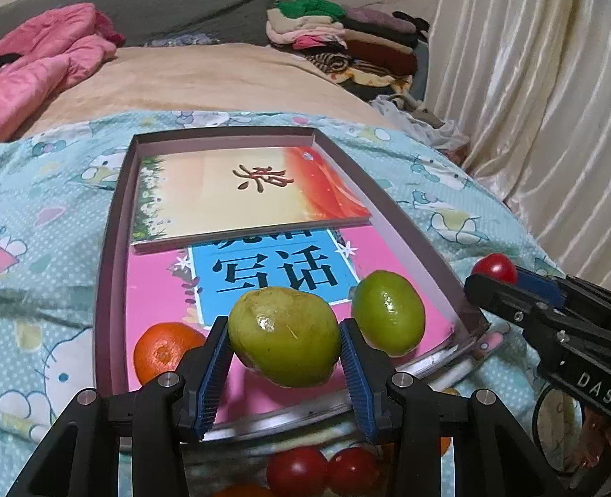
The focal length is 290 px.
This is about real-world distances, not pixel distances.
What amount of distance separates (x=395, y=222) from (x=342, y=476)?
0.199 meters

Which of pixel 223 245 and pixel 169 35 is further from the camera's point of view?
pixel 169 35

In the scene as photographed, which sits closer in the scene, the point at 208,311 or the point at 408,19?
the point at 208,311

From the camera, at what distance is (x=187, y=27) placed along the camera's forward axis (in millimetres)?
1265

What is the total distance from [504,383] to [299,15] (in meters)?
1.778

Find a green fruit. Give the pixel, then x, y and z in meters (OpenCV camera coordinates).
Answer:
(284, 336), at (-0.007, 0.030, 0.094)

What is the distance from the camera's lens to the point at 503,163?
1.123m

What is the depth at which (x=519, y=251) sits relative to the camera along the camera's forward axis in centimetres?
26.8

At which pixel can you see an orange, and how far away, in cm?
(162,351), 10.8 cm

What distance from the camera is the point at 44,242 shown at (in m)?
0.154

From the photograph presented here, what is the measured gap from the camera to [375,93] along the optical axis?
1436 mm

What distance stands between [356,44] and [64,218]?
1.679 m

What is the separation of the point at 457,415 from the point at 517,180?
1.508m

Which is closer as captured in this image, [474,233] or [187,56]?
[474,233]

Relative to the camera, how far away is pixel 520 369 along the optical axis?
0.178 metres

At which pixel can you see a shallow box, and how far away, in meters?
(109, 231), 0.159 meters

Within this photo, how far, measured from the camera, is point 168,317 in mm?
155

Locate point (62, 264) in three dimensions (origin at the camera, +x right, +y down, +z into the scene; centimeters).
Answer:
(-16.2, 1.0, 14.1)

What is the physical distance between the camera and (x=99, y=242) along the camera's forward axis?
0.172 metres

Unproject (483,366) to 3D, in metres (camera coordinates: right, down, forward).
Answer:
(0.139, 0.090, 0.177)
